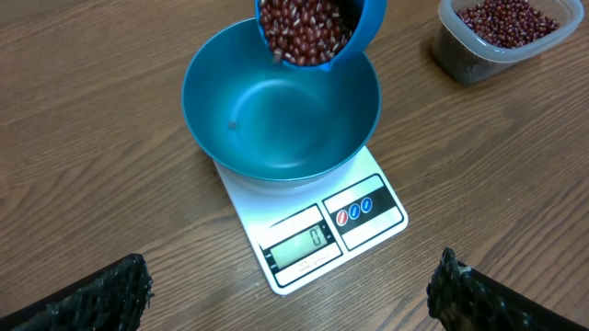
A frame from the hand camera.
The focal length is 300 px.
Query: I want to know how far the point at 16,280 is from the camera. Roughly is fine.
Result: 28 cm
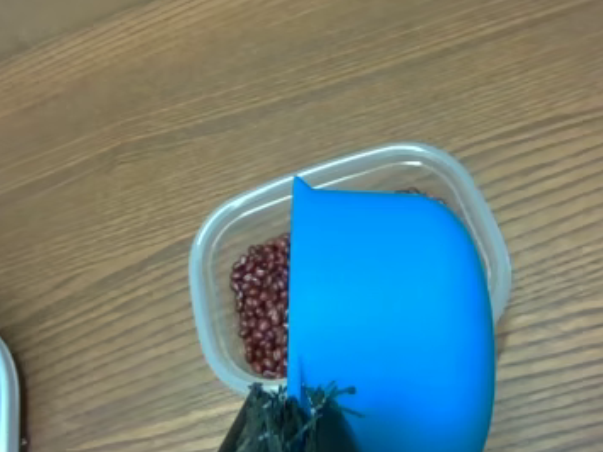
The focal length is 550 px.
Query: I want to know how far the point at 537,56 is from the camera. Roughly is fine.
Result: 39 cm
